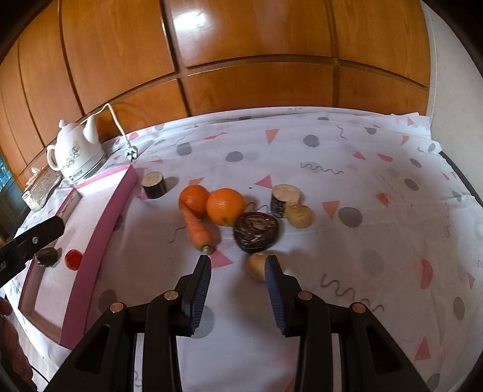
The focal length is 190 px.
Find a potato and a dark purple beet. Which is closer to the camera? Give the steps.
Potato: at (256, 266), depth ≈ 14.5 cm
Dark purple beet: at (256, 231), depth ≈ 16.6 cm
Comparison: 14.5 < 16.6
Answer: potato
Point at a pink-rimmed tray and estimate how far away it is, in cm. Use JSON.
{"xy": [100, 241], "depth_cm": 18.2}
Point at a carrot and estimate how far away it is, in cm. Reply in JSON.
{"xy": [197, 229], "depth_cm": 17.8}
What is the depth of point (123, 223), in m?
0.22
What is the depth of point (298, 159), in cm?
27.5
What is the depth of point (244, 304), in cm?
13.8
